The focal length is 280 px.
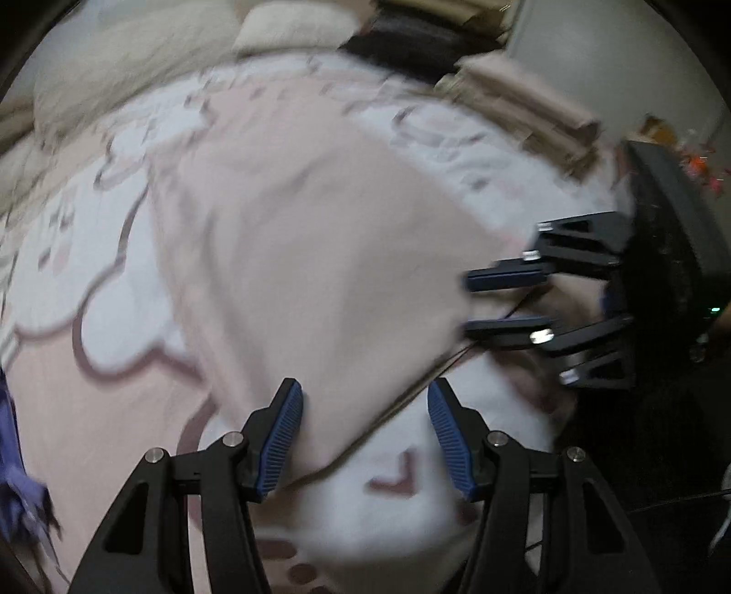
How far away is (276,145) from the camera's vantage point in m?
0.244

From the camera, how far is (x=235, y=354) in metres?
0.137

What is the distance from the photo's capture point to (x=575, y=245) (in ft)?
0.432

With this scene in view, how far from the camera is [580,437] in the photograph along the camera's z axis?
0.423 ft

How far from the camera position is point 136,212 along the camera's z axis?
0.186 m

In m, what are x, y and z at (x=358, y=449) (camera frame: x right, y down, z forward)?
(-0.002, 0.063, 0.121)

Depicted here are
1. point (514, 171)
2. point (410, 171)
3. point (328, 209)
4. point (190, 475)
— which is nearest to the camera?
point (190, 475)

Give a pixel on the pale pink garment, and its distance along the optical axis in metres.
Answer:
(319, 255), 0.179 metres

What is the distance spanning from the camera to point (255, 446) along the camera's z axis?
0.074 m

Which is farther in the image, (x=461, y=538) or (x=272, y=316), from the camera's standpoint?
(x=272, y=316)

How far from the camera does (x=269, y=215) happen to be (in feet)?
0.634

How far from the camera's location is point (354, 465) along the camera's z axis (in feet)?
0.381

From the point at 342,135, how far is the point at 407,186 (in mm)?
109

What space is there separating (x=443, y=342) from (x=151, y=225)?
24.2 cm

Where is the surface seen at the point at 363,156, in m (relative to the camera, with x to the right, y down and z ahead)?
(0.001, -0.156, 0.246)

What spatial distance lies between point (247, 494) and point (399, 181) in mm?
249

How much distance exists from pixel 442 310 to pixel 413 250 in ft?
0.168

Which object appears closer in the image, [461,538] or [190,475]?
[190,475]
